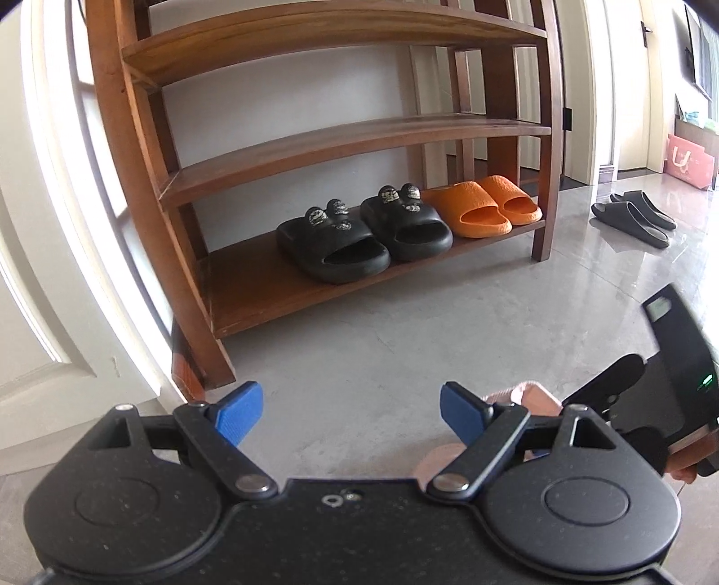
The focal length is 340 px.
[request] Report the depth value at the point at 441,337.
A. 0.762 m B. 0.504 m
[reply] B. 0.504 m
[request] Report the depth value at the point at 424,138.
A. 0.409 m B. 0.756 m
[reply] A. 0.409 m
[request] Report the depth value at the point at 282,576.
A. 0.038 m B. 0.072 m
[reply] A. 0.038 m
